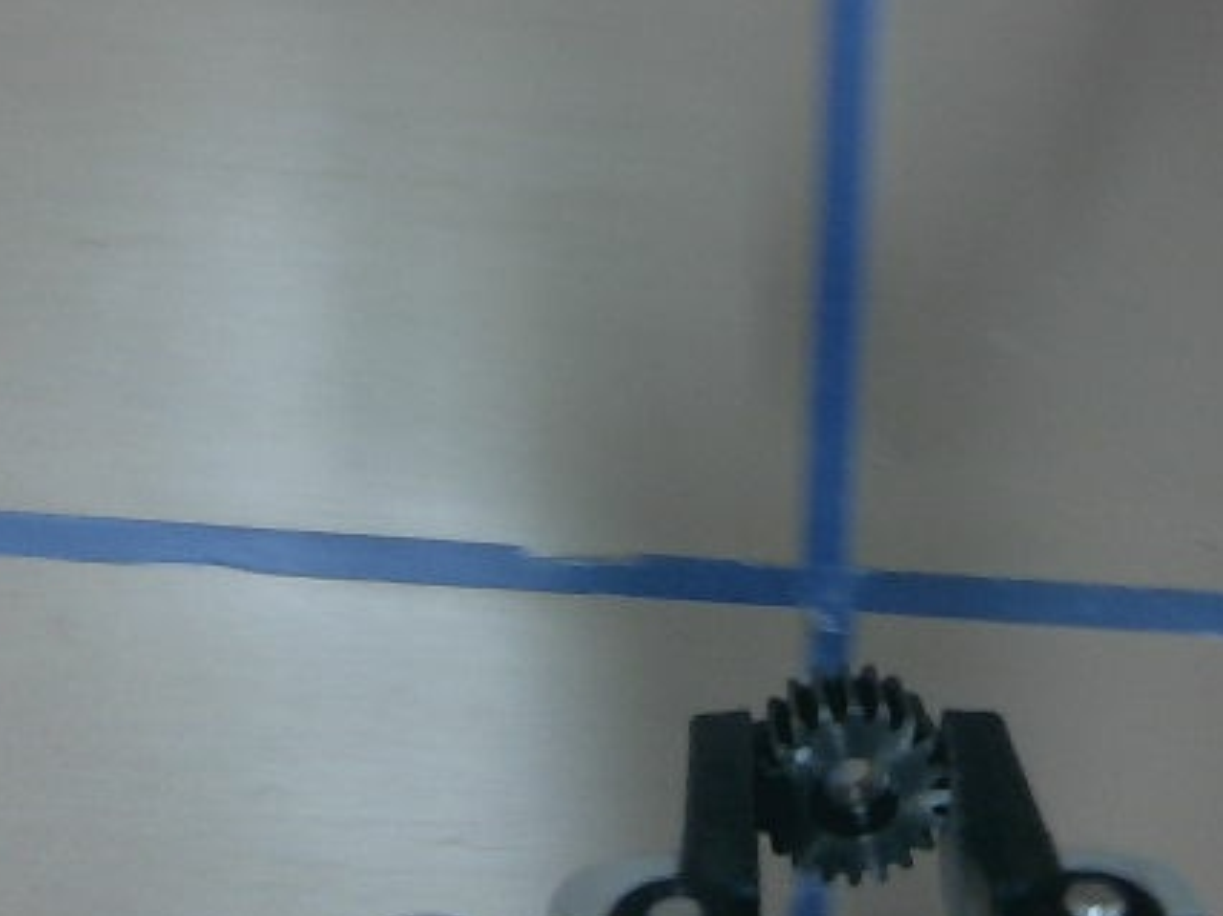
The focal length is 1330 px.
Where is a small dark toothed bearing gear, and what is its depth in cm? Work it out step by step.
Location: (854, 759)
Opposite edges: (834, 678), (866, 870)
Size in pixels = sqrt((866 - 834)**2 + (870 - 678)**2) = 195 px
Real size ~ 2.1 cm
Depth = focal length * real size / size in pixels = 1330 * 2.1 / 195 = 14.3 cm
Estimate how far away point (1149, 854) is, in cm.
30.2
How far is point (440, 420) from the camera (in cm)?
27.8
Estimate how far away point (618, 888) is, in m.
0.12
